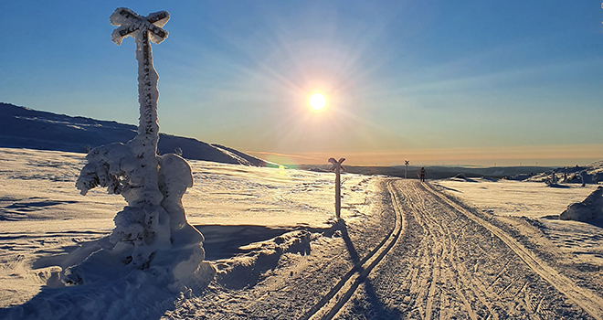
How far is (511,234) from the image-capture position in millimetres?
12438

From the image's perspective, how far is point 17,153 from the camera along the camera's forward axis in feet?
91.8

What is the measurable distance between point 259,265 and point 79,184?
444 cm

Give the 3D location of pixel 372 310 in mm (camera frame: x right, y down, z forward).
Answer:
(1335, 2833, 5965)

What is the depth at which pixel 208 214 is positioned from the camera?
50.7 feet

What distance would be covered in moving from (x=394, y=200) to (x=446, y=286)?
1711 cm

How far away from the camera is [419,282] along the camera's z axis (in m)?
7.32

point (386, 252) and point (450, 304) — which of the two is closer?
point (450, 304)

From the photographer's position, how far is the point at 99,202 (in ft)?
51.5

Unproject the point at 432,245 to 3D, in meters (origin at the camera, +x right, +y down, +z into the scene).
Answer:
(4.42, 2.88, 10.68)

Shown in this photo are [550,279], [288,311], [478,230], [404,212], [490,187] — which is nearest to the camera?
[288,311]

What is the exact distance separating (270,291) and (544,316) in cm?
521

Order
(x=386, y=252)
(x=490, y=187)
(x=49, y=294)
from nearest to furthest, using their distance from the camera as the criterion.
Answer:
(x=49, y=294)
(x=386, y=252)
(x=490, y=187)

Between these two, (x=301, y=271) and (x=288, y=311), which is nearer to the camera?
(x=288, y=311)

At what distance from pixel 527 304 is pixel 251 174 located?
31.6 metres

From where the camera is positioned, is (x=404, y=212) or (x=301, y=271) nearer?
(x=301, y=271)

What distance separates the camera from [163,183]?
7168 mm

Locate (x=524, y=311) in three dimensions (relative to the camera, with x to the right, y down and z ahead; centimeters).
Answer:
(425, 288, 603)

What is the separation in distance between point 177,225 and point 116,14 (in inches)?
188

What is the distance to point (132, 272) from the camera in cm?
604

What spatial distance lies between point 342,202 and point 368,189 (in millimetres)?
11630

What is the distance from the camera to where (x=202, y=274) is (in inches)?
269

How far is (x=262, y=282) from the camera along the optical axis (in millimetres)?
7199
